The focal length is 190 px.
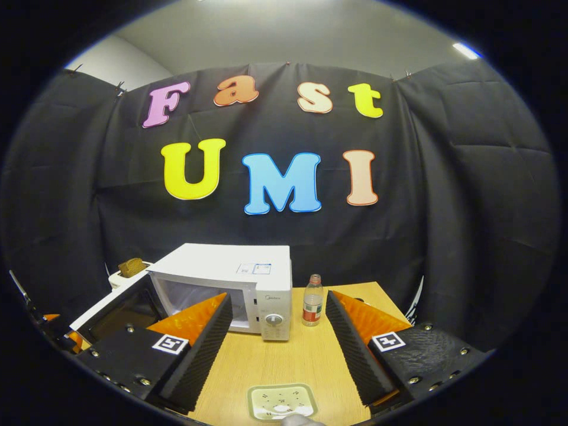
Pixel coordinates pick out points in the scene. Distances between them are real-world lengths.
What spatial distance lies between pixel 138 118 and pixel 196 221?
758 mm

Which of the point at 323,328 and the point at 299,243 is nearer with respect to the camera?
the point at 323,328

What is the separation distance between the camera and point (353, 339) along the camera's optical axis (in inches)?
3.00

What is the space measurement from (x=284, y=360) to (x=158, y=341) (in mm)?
489

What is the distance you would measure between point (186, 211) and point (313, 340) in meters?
0.789

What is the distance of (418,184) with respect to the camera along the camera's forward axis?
2.557 feet

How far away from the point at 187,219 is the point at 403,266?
113.4 cm

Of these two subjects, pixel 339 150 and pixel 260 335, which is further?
pixel 339 150

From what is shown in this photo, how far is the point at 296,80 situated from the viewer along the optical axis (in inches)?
29.70

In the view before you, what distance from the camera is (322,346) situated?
0.412 meters

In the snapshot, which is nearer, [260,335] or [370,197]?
[260,335]

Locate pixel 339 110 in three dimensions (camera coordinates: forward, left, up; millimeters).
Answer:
(784, -278, 577)

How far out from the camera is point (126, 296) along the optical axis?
0.296m

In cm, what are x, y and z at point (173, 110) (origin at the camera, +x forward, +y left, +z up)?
(72.5, 56.6, 61.0)

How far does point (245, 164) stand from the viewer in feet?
2.615

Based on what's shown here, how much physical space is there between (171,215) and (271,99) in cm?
79.7

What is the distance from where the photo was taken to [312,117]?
2.574 ft

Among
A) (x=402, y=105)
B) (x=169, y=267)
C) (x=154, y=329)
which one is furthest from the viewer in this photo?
(x=402, y=105)

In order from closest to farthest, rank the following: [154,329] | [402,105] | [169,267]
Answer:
[154,329] < [169,267] < [402,105]

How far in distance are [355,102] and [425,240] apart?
0.862 m

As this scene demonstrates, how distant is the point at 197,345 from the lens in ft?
0.212

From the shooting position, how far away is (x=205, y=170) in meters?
0.785

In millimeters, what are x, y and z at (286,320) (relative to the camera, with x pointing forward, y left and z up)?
(405, -9, -305)
